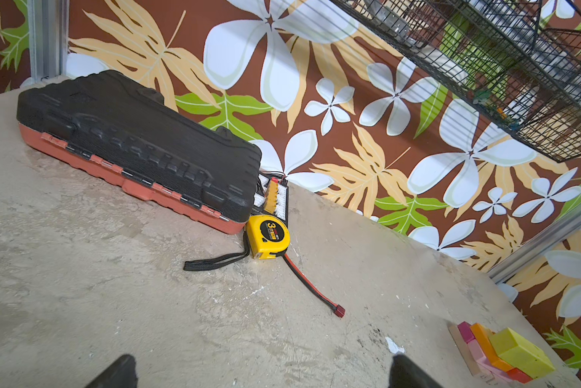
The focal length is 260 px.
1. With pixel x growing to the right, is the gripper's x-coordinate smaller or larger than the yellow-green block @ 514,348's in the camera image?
Smaller
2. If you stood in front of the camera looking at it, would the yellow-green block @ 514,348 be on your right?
No
